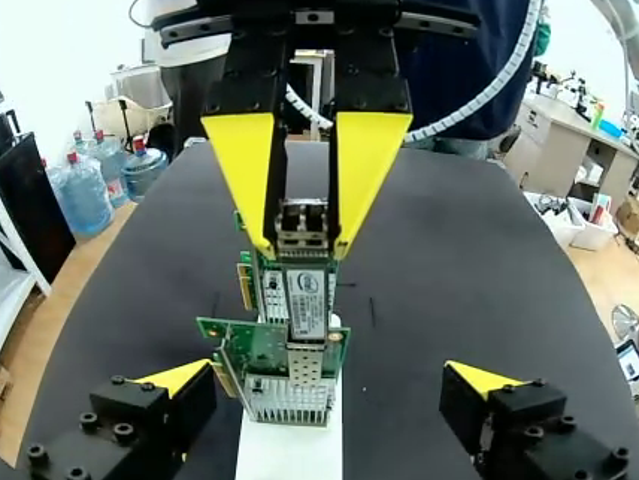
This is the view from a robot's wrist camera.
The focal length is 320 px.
* **the spot at <418, 211> vs the spot at <160, 400> closest:** spot at <160, 400>
* **the spot at <490, 459> z-depth (m):** 0.058
* **camera depth of the spot at <336, 299> (m):** 0.324
* **camera proximity the spot at <435, 301> vs the spot at <391, 452>:** spot at <391, 452>
* **viewer distance to the spot at <179, 248> (m):** 0.370
* **3D distance between the spot at <336, 299> and the spot at <490, 459> (m):** 0.267
